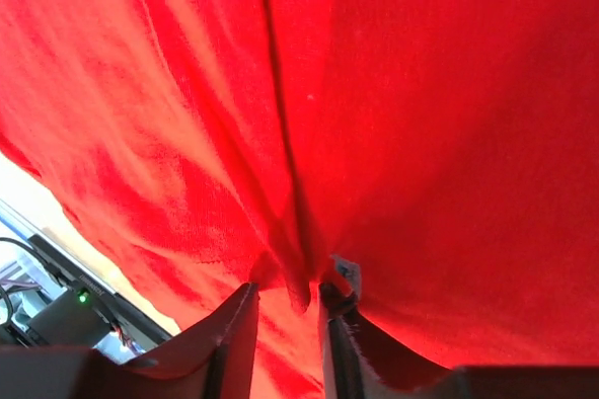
- Please find the distance between the red cloth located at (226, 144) and the gripper's fingertips. Use cm. Reply in plain English.
- Close to 6.1 cm.
